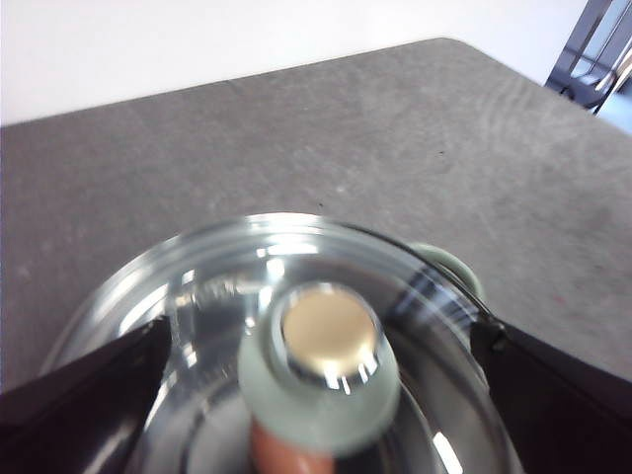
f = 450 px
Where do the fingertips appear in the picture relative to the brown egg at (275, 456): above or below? The fingertips appear above the brown egg at (275, 456) in the picture.
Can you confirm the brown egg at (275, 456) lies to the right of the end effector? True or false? false
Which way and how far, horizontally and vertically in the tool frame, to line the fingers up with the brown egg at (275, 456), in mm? You'd move 26 millimetres to the left and 129 millimetres down.
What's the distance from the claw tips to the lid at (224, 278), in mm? That's about 148 millimetres.
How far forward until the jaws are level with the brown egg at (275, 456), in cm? 7.6 centimetres from the fingertips.
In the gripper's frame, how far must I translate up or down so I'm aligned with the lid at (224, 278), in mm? In the tool frame, the vertical correction needed to align with the lid at (224, 278) is 45 millimetres down.
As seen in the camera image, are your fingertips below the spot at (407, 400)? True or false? False.
